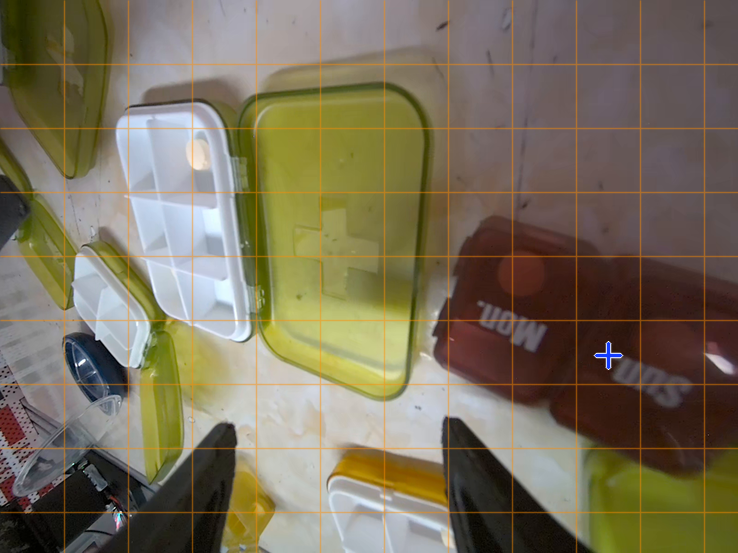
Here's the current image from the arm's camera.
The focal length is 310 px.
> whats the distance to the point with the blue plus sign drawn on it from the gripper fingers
73 millimeters
